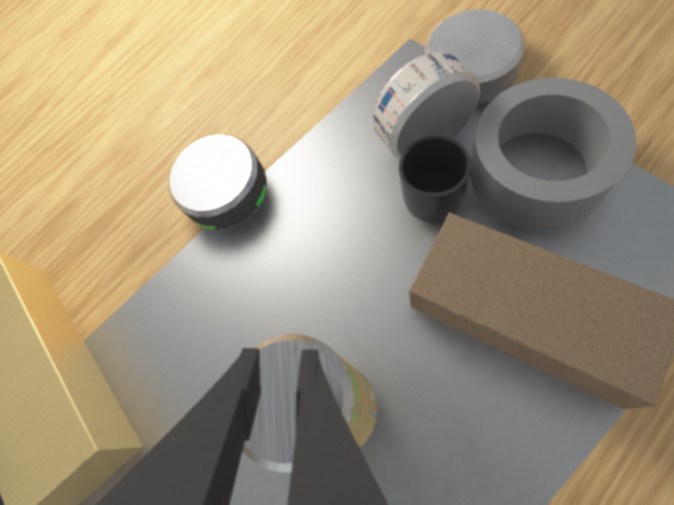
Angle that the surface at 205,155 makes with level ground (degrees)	0
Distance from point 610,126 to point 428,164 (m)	0.132
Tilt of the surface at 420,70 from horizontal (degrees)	3
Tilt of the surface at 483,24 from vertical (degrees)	90
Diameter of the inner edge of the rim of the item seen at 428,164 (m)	0.048
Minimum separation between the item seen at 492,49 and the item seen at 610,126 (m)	0.026
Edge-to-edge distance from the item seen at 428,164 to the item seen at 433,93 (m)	0.008
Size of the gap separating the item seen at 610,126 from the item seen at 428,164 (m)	0.007
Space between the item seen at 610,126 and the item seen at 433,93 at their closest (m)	0.012
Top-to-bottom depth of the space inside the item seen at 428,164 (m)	0.045
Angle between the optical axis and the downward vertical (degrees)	24
